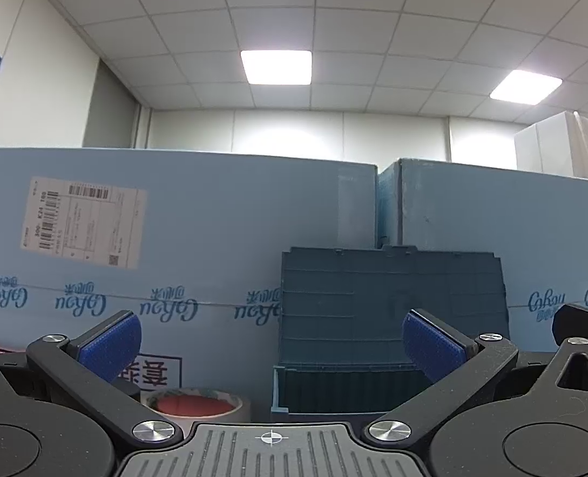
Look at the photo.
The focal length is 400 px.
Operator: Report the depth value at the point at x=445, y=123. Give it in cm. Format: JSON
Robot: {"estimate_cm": 416}
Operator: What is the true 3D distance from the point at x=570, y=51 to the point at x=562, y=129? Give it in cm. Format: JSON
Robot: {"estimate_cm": 316}
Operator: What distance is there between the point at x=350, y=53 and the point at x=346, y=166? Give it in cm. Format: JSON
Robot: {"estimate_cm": 305}
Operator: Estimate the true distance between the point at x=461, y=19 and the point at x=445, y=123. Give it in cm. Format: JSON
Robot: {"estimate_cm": 186}
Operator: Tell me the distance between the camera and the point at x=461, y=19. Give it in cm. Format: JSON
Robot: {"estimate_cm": 239}
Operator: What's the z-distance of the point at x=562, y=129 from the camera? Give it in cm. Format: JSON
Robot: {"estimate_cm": 41}
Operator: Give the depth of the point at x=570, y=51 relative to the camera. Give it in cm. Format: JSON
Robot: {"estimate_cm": 248}
